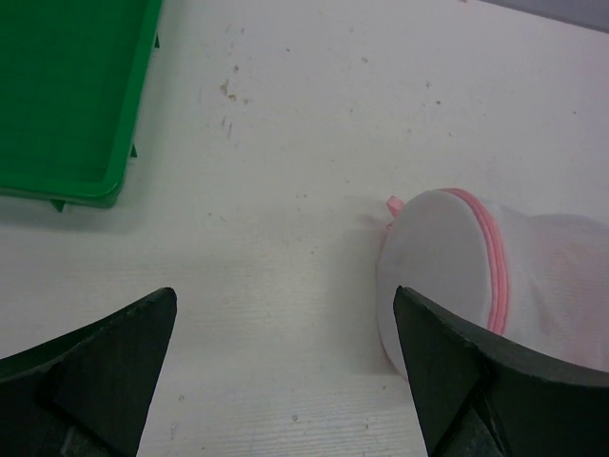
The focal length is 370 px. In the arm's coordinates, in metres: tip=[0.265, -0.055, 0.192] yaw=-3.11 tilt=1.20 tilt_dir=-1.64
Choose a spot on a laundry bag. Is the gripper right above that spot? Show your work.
Laundry bag: at (525, 276)
Where the gripper would land: (241, 329)
Gap right in the picture ≈ 0.162 m
Gap up in the picture ≈ 0.025 m
Picture right, in the arm's axes = (cos(yaw), sin(yaw)) = (cos(-3.11), sin(-3.11)) = (-1.000, -0.032)
Picture up, in the arm's axes = (-sin(yaw), cos(yaw)) = (0.032, -1.000)
Move = gap right × picture right + gap up × picture up = 0.162 × (-1.000, -0.032) + 0.025 × (0.032, -1.000) = (-0.161, -0.030) m
Target = tip + move = (0.265, -0.055) + (-0.161, -0.030) = (0.104, -0.085) m
Distance to move = √((-0.161)² + (-0.030)²) = 0.164 m
Lined up (within 0.02 m)? 0.164 ≥ 0.02, so no
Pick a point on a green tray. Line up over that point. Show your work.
Green tray: at (74, 57)
Where the gripper would land: (241, 329)
Gap right in the picture ≈ -0.171 m
Gap up in the picture ≈ 0.244 m
Picture right, in the arm's axes = (cos(yaw), sin(yaw)) = (cos(-3.11), sin(-3.11)) = (-1.000, -0.032)
Picture up, in the arm's axes = (-sin(yaw), cos(yaw)) = (0.032, -1.000)
Move = gap right × picture right + gap up × picture up = -0.171 × (-1.000, -0.032) + 0.244 × (0.032, -1.000) = (0.179, -0.239) m
Target = tip + move = (0.265, -0.055) + (0.179, -0.239) = (0.444, -0.294) m
Distance to move = √(0.179² + (-0.239)²) = 0.299 m
Lined up before the move (within 0.02 m)? 0.299 ≥ 0.02, so no
